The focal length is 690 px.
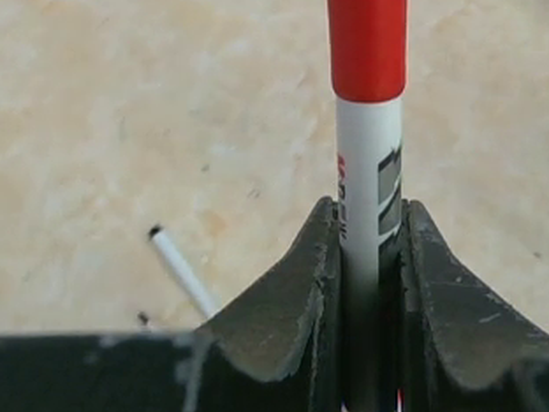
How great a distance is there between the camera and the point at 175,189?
0.451m

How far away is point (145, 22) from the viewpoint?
49.9 centimetres

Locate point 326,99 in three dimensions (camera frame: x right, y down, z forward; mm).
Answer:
(39, -79, 509)

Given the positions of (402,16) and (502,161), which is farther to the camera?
(502,161)

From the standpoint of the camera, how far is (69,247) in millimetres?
420

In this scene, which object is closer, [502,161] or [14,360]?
[14,360]

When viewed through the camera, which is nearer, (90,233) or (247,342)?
(247,342)

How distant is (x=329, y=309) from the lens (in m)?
0.097

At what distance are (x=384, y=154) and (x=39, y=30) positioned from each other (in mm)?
427

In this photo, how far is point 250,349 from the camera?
0.077m

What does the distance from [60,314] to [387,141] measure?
33.9cm

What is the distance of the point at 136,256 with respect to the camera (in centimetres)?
42.7

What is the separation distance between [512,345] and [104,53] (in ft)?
1.460

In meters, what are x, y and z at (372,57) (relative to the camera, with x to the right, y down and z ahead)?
(0.013, -0.020, 0.092)

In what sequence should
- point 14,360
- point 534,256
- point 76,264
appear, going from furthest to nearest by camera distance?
point 534,256 → point 76,264 → point 14,360

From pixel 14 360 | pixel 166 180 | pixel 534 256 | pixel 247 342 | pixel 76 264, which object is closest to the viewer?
pixel 14 360

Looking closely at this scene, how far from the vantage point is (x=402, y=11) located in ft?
0.298

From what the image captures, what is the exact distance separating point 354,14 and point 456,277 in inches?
1.58

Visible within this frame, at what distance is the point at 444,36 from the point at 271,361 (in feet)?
1.779

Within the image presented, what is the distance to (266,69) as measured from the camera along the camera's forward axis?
0.507m

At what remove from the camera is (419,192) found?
0.494 m

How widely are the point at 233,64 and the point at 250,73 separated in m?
0.014

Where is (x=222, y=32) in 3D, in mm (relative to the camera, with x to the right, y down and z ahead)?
(-38, -129, 510)
